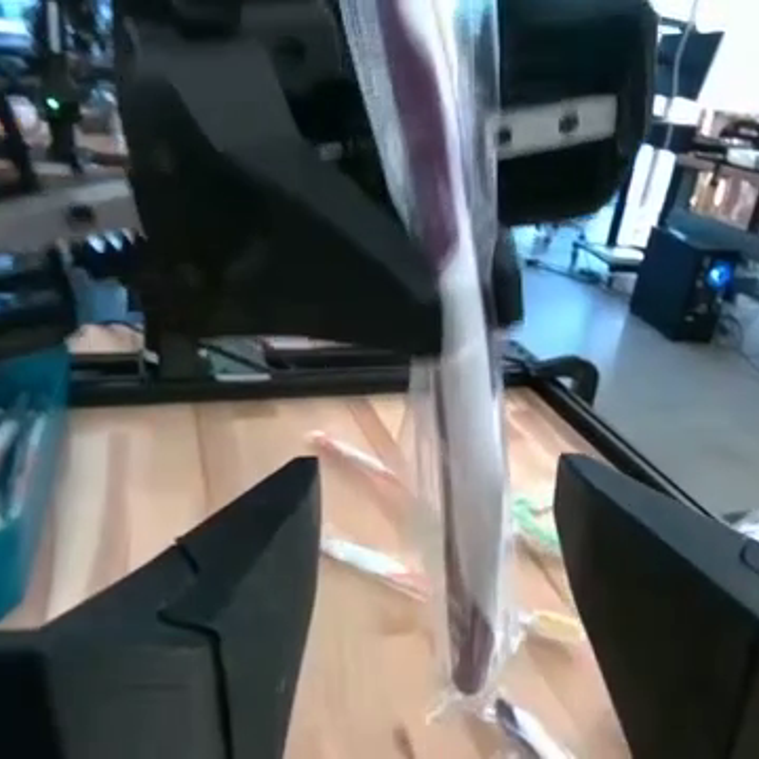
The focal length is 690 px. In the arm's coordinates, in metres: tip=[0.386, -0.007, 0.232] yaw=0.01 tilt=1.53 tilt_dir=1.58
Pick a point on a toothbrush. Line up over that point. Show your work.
Toothbrush: pixel (445, 380)
Going straight down, the gripper lands at: (455, 490)
Offset right in the picture ~ -0.004 m
Offset up in the picture ~ -0.006 m (measured parallel to the ground, though from here the point appears above the landing spot)
Picture right, in the arm's axes = (cos(yaw), sin(yaw)) = (cos(0.01), sin(0.01)) = (1.000, 0.010)
Picture up, in the arm's axes = (-sin(yaw), cos(yaw)) = (-0.010, 1.000)
Move = offset right * picture right + offset up * picture up = -0.004 * (1.000, 0.010) + (-0.006) * (-0.010, 1.000) = (-0.004, -0.006) m
Target = tip + move = (0.386, -0.007) + (-0.004, -0.006) = (0.382, -0.013) m
Distance to move = sqrt((-0.004)**2 + (-0.006)**2) = 0.007 m
Already lined up (within 0.02 m)? 0.007 < 0.02, so yes
